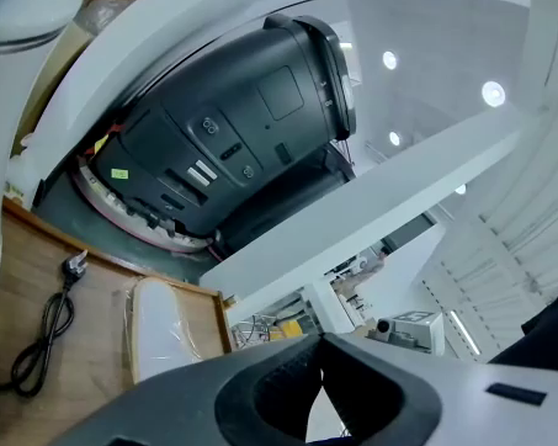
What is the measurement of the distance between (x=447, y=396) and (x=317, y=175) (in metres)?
1.124

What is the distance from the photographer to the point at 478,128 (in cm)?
58.3

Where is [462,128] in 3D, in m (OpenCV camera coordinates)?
(0.901, -0.539, 0.631)

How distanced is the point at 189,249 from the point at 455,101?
4682mm

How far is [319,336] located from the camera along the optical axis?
0.299ft

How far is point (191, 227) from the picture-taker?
0.857 m

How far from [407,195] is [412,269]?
4.889 metres

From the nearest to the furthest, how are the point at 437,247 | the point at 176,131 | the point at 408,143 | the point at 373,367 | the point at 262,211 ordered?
1. the point at 373,367
2. the point at 176,131
3. the point at 262,211
4. the point at 437,247
5. the point at 408,143

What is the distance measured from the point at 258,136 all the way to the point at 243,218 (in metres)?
0.592

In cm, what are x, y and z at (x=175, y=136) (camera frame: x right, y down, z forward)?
(-33.5, -27.8, 56.4)

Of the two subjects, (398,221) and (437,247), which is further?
(437,247)

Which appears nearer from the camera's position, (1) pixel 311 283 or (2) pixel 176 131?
(2) pixel 176 131

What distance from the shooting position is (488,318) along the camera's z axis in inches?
60.66

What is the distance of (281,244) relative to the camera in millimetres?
794

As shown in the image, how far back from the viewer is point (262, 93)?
0.556 metres

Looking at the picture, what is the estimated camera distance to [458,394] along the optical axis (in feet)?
0.087

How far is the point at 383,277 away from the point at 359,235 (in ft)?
15.720

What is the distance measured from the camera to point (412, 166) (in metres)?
0.674

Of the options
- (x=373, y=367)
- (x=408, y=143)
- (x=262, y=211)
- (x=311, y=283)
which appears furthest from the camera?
(x=408, y=143)

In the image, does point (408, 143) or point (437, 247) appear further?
point (408, 143)

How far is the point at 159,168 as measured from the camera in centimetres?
61.0

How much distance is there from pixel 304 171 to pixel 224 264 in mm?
693

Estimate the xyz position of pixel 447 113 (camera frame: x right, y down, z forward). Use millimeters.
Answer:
(3238, -2410, 2587)
